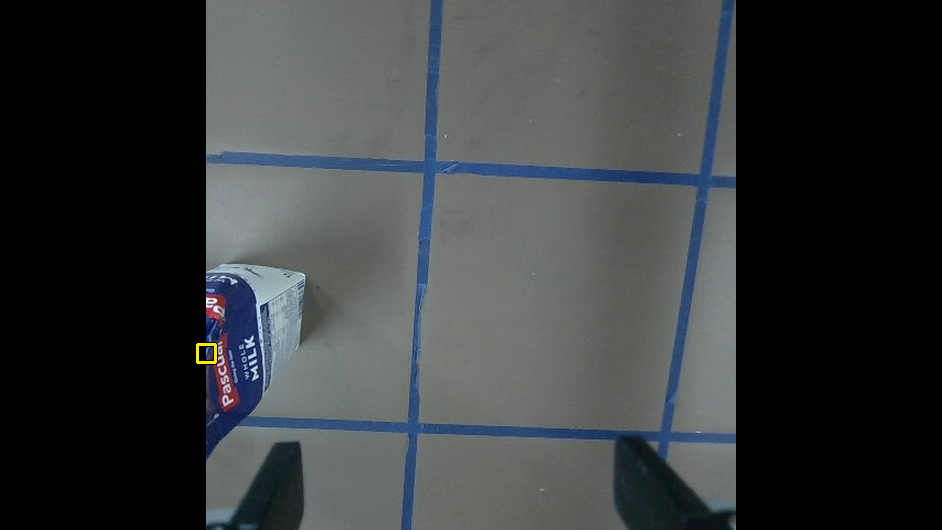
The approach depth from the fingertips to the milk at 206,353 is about one hundred thirteen millimetres.
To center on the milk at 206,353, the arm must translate left.
